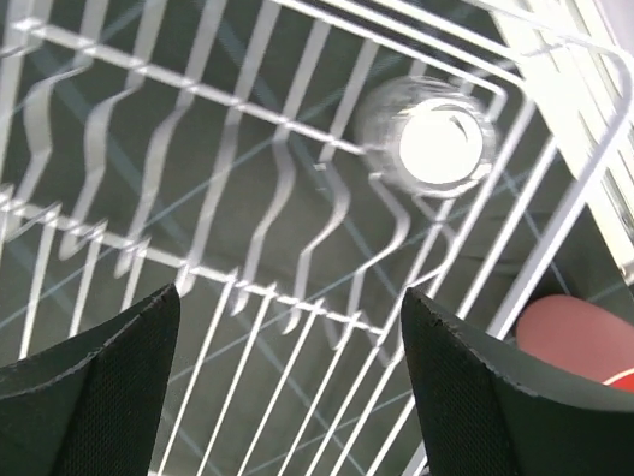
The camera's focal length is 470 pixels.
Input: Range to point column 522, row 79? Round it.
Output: 30 centimeters
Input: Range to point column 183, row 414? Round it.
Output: 37 centimeters
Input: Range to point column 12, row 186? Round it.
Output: 31 centimeters
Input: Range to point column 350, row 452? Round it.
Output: 39 centimeters
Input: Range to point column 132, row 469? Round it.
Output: 11 centimeters
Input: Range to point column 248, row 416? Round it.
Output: 37 centimeters
